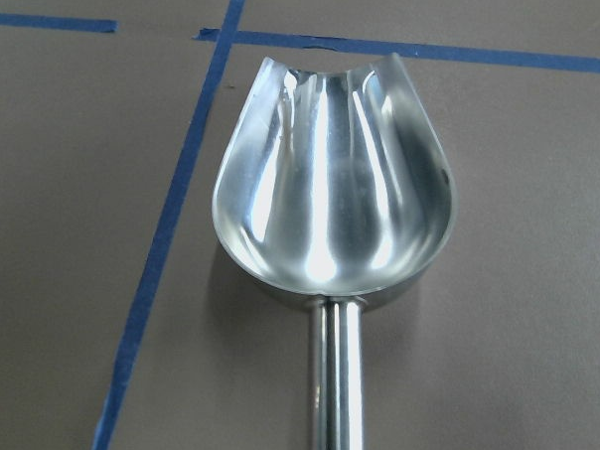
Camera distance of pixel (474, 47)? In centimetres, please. 26.3
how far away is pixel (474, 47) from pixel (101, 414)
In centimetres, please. 27.0
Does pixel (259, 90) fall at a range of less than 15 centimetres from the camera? No.
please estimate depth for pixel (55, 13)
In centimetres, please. 29.9
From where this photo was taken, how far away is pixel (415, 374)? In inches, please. 7.8
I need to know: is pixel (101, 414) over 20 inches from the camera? No.
